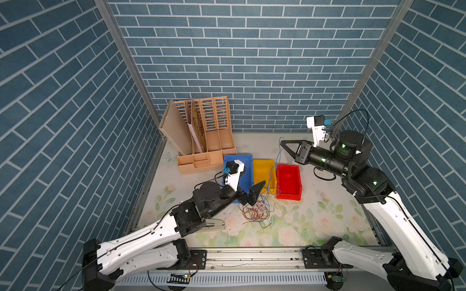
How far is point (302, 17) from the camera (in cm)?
75.2
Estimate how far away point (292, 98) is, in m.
1.063
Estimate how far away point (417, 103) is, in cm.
67.7
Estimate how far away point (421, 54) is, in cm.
66.8
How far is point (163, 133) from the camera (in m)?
0.862
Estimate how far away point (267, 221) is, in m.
0.858
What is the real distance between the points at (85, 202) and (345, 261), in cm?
93.4
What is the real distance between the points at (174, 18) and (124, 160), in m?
0.672
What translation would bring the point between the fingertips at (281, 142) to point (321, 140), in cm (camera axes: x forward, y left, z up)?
-6.3, -10.3, 0.4
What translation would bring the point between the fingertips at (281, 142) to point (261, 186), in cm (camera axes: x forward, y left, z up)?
1.3, 6.3, -14.4
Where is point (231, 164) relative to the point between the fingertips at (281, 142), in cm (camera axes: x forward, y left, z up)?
-5.9, 15.8, -6.5
